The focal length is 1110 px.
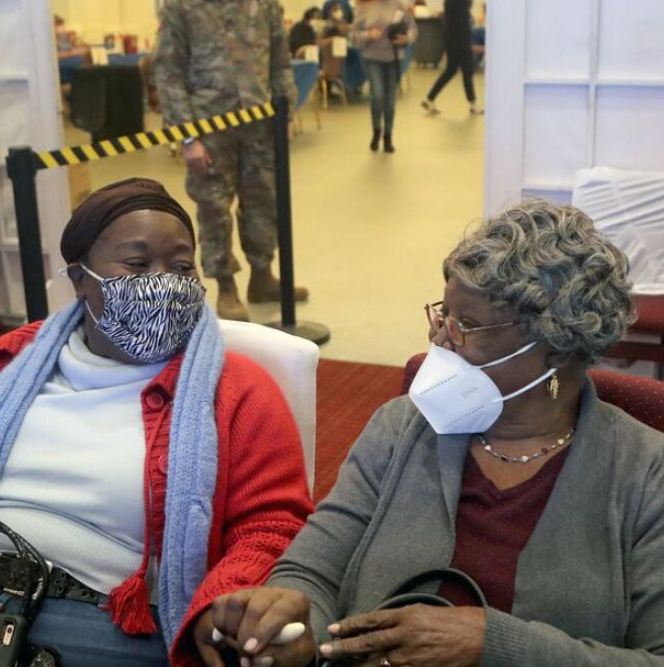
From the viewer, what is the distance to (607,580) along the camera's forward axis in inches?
57.1

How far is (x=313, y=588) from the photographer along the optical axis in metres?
1.58

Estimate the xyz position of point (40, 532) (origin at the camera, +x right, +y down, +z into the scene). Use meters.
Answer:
(-0.47, 0.32, 1.78)

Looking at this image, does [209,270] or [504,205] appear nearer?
[504,205]

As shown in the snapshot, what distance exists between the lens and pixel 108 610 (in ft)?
5.63

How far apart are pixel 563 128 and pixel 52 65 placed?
7.25 feet

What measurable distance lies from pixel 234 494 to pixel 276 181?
10.2ft

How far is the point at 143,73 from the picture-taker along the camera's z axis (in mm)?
10212

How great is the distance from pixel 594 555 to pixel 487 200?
2.86 metres

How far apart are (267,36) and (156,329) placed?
3.43 meters

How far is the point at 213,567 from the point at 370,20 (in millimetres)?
8299

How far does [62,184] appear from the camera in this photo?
490cm

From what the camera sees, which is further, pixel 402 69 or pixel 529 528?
pixel 402 69

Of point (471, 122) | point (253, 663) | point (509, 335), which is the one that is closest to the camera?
point (253, 663)

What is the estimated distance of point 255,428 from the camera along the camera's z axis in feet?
5.87

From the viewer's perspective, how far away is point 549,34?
3910mm

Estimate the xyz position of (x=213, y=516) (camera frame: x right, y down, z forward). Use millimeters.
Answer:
(-186, 287, 1728)

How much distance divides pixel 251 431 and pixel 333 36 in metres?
11.7

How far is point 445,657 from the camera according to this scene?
1.37 metres

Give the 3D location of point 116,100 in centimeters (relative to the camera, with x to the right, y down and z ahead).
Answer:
(-178, -193, 916)

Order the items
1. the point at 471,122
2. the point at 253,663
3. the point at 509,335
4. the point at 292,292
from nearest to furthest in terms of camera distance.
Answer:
1. the point at 253,663
2. the point at 509,335
3. the point at 292,292
4. the point at 471,122

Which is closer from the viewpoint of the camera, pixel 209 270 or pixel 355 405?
pixel 355 405

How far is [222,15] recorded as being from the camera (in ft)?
16.0
